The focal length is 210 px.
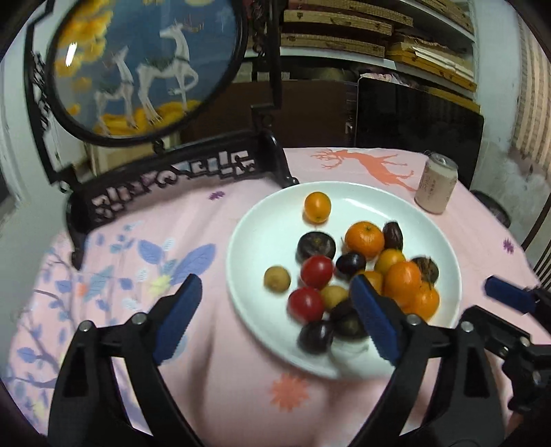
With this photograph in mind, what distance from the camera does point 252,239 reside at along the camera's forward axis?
0.232m

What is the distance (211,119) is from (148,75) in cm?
80.3

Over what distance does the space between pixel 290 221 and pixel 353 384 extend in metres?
0.201

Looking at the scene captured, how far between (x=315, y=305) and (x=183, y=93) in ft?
1.000

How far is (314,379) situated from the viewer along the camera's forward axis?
5.16 inches

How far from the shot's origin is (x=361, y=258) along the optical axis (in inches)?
7.49

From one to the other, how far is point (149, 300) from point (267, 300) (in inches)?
4.98

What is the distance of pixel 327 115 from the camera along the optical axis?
92.3cm

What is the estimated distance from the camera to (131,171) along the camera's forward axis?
25.9cm

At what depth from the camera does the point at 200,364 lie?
0.456 feet

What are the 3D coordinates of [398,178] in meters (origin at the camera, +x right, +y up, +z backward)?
(0.255, 0.082, -0.379)

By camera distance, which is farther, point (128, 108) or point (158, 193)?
point (158, 193)

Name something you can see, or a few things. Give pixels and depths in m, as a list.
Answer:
- pink patterned cloth [240, 395]: 0.121 m
- single small orange fruit [317, 207]: 0.255 m
- white plate [262, 213]: 0.255 m
- round embroidered screen [144, 69]: 0.188 m

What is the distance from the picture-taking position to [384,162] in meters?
0.435

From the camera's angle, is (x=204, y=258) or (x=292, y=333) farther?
(x=204, y=258)

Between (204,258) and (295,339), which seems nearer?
(295,339)

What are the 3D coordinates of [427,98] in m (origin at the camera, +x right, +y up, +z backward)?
(0.775, 0.609, -0.742)

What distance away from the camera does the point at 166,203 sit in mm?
321
